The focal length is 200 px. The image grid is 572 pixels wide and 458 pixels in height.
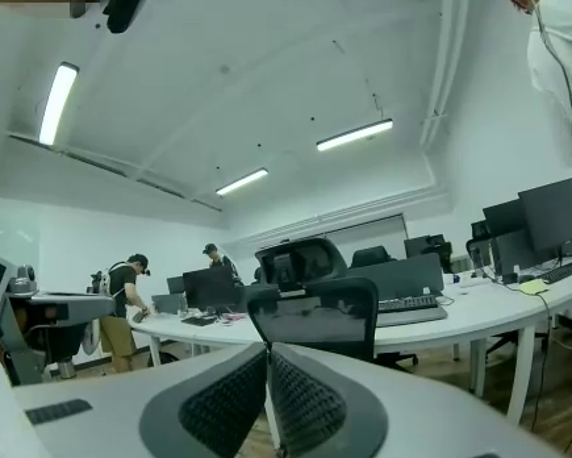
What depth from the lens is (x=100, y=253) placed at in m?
2.56

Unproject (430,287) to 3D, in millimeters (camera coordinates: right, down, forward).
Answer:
(905, 346, 1069)

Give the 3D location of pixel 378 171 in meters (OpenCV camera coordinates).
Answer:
(1.912, -1.197, 3.928)

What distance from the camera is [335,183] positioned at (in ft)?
14.10

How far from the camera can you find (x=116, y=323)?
55.21 inches

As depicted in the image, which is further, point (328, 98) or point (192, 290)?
point (328, 98)

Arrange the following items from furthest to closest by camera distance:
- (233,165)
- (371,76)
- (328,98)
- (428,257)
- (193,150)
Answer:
(233,165)
(193,150)
(328,98)
(371,76)
(428,257)

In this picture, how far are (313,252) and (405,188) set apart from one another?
390.4 cm

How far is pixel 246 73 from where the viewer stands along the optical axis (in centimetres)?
212.6

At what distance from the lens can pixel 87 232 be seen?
8.042 ft

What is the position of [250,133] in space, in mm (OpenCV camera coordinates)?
(-607, -1703, 3336)

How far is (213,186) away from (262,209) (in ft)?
4.43

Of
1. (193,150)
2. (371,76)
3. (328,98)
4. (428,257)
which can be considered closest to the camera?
(428,257)

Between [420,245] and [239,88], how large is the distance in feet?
12.12

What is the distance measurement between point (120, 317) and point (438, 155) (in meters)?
5.49

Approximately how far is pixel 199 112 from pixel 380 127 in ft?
8.64

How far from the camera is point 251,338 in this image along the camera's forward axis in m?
0.94

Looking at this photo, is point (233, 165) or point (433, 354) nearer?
point (433, 354)

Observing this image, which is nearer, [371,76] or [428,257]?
[428,257]

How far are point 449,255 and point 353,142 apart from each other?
288.8 cm

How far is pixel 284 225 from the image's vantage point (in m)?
4.62

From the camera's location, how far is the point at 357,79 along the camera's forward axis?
2496 millimetres

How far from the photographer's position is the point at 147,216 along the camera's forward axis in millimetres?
3585
